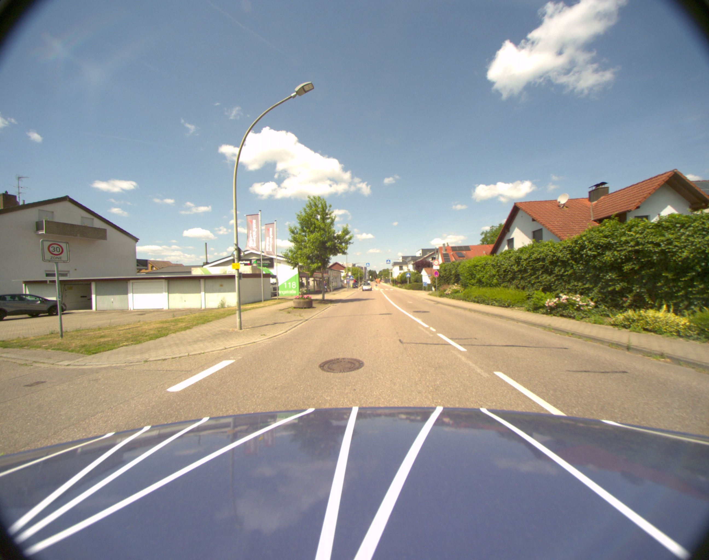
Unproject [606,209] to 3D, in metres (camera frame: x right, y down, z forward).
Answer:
(17.13, -4.99, 16.98)

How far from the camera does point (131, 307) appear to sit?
18236 mm

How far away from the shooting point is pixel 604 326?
24.9 feet

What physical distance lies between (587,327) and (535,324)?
134cm

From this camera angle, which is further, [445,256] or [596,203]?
[445,256]

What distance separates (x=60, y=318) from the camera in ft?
51.2

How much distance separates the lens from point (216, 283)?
17.8m

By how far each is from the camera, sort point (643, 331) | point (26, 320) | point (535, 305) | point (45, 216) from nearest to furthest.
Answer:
point (643, 331), point (535, 305), point (26, 320), point (45, 216)

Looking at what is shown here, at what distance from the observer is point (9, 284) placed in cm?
2070

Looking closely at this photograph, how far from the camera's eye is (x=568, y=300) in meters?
8.80

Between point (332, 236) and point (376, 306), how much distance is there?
20.6ft

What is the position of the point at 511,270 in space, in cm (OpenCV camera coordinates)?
(857, -70, 1374)

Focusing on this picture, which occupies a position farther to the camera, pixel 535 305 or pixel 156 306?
pixel 156 306

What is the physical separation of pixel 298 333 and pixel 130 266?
31518mm

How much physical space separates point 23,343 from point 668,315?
19.2 meters

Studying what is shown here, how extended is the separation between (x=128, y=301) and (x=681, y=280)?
27548 mm

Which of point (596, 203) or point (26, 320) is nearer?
point (26, 320)

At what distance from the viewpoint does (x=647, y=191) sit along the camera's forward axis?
14.7 meters

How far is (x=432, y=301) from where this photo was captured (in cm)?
1938

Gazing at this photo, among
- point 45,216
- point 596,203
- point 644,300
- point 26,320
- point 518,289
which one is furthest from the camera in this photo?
point 45,216

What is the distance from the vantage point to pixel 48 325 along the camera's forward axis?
1255 centimetres

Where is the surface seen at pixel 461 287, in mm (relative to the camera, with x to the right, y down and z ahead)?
(8528, 381, 20177)

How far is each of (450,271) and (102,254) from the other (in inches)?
1423
